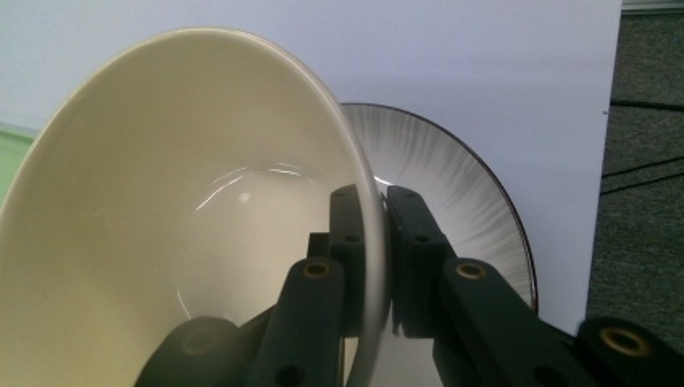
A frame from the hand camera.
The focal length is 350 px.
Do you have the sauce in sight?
No.

Do you think point <28, 284> or point <604, 120> is closer to the camera?
Point <28, 284>, by the look of it.

Give the pixel coordinates of the plate. It may not be in the frame, in which case answer 'null'.
<450, 186>

